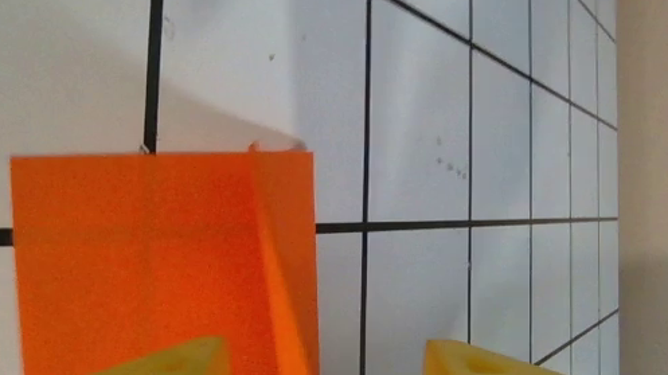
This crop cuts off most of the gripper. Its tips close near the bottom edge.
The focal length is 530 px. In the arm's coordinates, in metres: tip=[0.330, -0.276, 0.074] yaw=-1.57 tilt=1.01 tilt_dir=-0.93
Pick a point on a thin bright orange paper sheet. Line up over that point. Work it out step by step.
Thin bright orange paper sheet: at (147, 254)
Where the gripper would land: (126, 319)
Error right in the picture: about 0.005 m
Error up in the picture: about 0.016 m
Picture right, in the arm's axes = (cos(yaw), sin(yaw)) = (cos(-1.57), sin(-1.57)) = (0.001, -1.000)
Picture up, in the arm's axes = (-sin(yaw), cos(yaw)) = (1.000, 0.001)
Move = error right * picture right + error up * picture up = 0.005 * (0.001, -1.000) + 0.016 * (1.000, 0.001) = (0.016, -0.005) m
Goal = tip + move = (0.330, -0.276) + (0.016, -0.005) = (0.346, -0.281) m
Distance to move = sqrt(0.016^2 + (-0.005)^2) = 0.017 m
Lined up to begin with (within 0.02 m)? 0.017 < 0.02, so yes
